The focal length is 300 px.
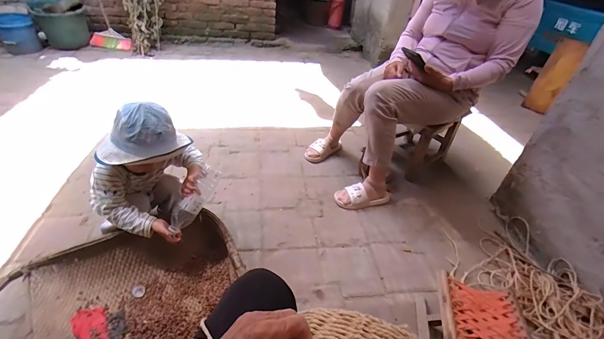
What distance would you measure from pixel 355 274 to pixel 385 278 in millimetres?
103

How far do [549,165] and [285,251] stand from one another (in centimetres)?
105.9

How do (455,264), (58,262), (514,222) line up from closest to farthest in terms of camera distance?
1. (58,262)
2. (455,264)
3. (514,222)

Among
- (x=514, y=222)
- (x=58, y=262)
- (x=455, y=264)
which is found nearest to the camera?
(x=58, y=262)

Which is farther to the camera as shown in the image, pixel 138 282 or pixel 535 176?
pixel 535 176

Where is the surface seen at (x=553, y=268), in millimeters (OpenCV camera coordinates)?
(947, 372, 1145)

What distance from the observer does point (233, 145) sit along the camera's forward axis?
165.7 centimetres

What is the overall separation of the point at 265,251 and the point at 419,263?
57.3 centimetres

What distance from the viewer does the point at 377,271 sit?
1.09 meters

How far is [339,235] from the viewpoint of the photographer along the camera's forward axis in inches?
47.60

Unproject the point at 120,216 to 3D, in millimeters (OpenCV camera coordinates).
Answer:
(-527, 136, 884)

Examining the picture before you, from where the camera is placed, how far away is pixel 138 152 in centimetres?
79.6

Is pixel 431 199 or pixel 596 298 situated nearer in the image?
pixel 596 298

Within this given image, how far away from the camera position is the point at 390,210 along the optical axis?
1379 mm

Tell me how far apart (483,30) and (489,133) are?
43.87 inches

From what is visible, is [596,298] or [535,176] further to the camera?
[535,176]

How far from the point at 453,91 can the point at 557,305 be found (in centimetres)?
84.1

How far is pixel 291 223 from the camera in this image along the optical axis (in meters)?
1.24

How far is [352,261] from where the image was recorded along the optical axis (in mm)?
1117

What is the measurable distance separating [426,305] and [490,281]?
0.31 metres

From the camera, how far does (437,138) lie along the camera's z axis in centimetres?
168.5

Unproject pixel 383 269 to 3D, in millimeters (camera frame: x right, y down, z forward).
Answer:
(291, 359, 1090)

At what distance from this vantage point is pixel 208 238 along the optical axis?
1016 millimetres
